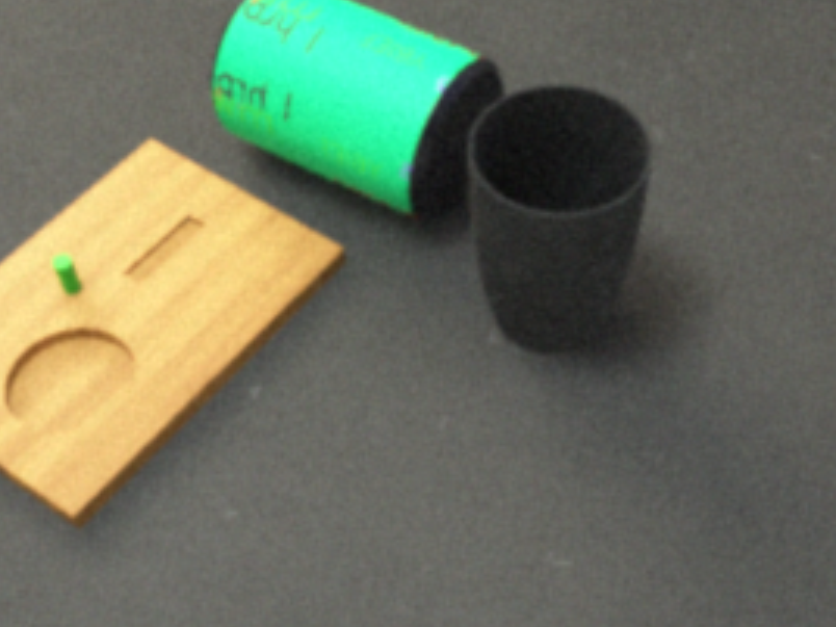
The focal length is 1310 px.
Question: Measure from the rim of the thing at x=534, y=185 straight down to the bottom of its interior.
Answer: around 4 inches

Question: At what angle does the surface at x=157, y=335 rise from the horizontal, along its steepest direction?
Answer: around 0°

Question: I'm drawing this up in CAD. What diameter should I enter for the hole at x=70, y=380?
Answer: around 2 inches

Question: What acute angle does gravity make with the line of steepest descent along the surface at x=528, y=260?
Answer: around 2°

